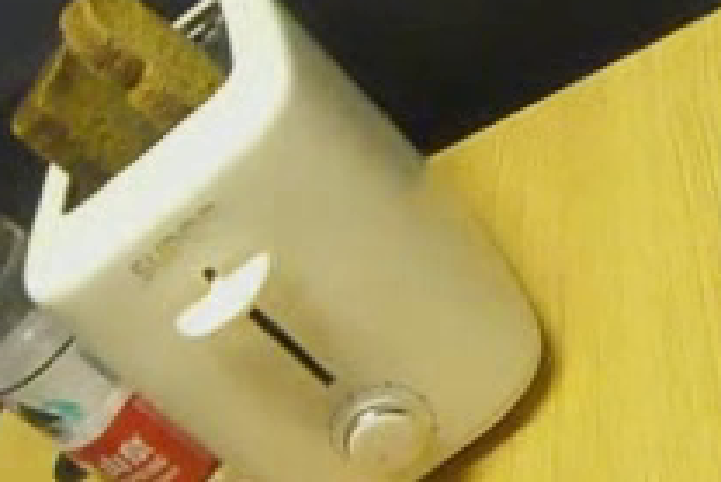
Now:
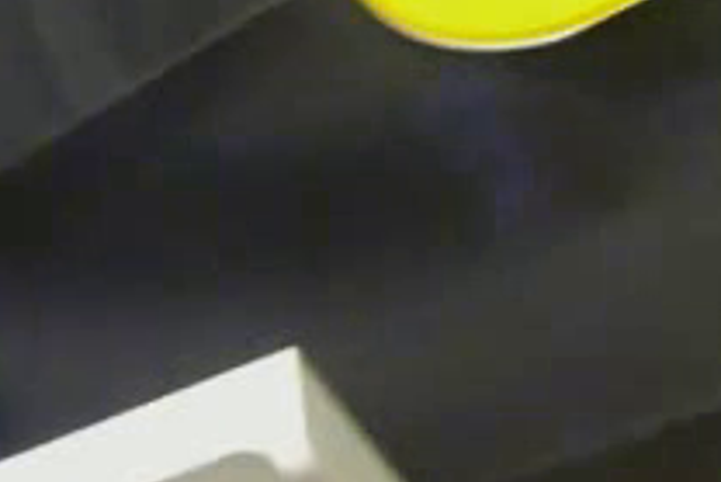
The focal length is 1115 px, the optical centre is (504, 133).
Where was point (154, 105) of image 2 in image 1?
out of view
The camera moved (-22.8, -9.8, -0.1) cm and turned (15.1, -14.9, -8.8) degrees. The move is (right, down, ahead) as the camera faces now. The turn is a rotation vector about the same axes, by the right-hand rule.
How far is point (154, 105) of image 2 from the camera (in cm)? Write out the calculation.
In image 1: out of view, so can't triangulate
Depth by eye ≈ 77.5 cm
